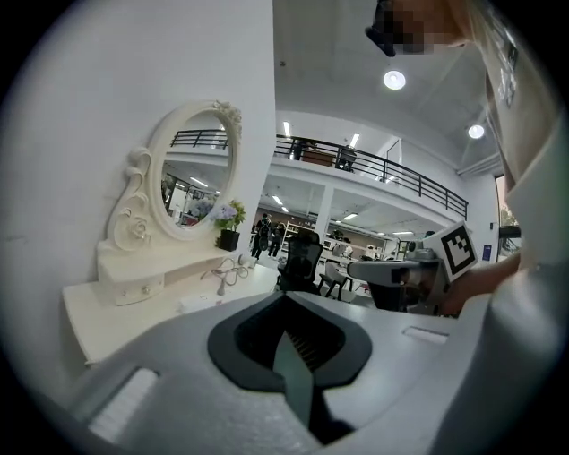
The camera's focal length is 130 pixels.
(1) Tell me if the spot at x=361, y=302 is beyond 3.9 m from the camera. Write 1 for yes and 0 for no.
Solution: 0
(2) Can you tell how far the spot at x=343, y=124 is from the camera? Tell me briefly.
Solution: Roughly 3.70 m.
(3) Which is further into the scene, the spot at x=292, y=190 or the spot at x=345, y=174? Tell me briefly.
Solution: The spot at x=292, y=190, by depth.
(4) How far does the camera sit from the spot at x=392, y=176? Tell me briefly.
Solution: Roughly 3.08 m.
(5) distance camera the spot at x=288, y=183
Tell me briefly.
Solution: Roughly 3.71 m from the viewpoint.
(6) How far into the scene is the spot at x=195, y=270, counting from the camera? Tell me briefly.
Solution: Depth: 0.56 m.
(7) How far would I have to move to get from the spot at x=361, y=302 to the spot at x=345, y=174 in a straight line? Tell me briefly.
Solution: 3.17 m
